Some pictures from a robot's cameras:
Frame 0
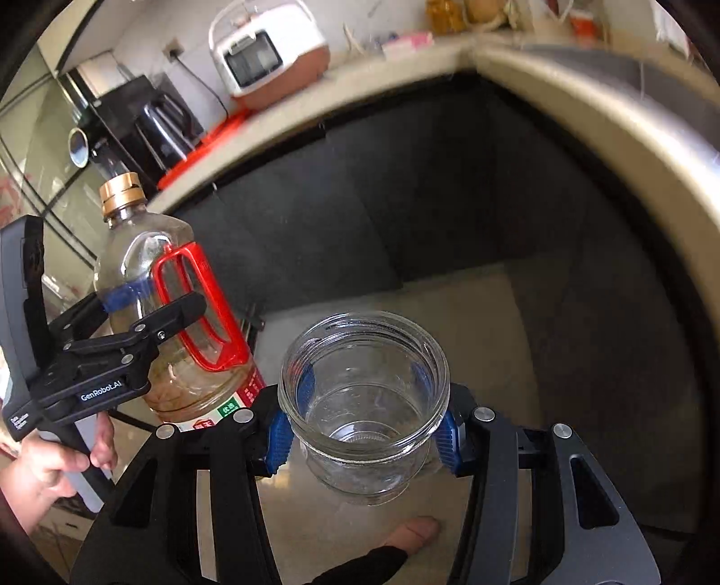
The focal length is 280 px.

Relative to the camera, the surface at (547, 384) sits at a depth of 23.0 inches.
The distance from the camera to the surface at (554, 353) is 19.1 inches.
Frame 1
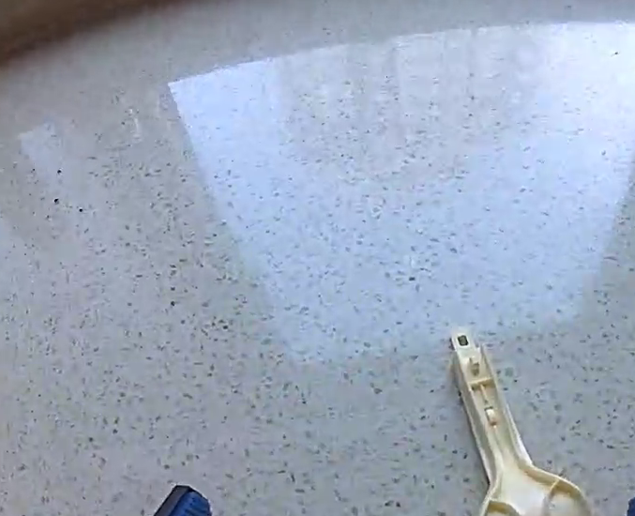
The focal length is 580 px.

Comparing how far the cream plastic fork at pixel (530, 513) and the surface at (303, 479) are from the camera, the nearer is the cream plastic fork at pixel (530, 513).
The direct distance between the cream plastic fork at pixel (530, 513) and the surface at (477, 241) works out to 3.2 inches.
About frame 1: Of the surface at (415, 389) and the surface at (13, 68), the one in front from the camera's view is the surface at (415, 389).
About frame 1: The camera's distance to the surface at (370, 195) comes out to 6.9 inches.
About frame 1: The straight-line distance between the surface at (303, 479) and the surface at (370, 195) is 3.4 inches.
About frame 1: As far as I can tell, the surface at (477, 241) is 6.3 inches from the camera.
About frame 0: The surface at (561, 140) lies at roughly 8.8 inches from the camera.
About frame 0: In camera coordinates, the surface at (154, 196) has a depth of 24.3 inches.
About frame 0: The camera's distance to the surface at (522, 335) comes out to 30.0 inches.
